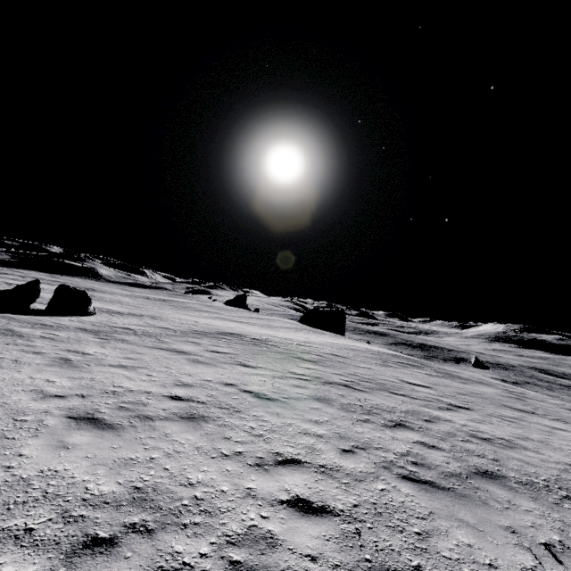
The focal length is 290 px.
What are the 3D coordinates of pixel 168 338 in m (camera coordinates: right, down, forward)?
(-6.39, 2.89, 15.55)

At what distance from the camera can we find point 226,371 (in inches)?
391

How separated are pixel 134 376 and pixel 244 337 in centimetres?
1355

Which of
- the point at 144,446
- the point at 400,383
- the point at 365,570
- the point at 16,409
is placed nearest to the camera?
the point at 365,570

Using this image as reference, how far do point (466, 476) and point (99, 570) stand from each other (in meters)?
5.78

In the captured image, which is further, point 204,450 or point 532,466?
point 532,466

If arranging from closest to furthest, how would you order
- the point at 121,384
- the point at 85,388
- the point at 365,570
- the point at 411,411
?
1. the point at 365,570
2. the point at 85,388
3. the point at 121,384
4. the point at 411,411

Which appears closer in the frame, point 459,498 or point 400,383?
point 459,498

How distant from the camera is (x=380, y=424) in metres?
7.33

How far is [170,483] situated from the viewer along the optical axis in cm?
370

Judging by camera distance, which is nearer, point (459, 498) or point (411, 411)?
point (459, 498)

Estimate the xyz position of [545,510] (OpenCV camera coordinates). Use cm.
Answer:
(424, 367, 466)

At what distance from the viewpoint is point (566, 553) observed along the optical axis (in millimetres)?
3729

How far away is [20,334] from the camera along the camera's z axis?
10820 millimetres

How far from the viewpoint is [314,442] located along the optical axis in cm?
563

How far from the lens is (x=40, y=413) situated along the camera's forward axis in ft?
16.1

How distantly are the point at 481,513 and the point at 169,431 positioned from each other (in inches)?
200

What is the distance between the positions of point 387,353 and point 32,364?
28.0 m

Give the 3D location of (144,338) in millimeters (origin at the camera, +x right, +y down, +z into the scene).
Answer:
(-7112, 2670, 14359)

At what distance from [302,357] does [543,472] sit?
10.6 metres

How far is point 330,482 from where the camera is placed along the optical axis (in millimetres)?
4336

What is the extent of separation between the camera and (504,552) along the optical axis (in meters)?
3.52

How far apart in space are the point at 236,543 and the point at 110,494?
160 cm
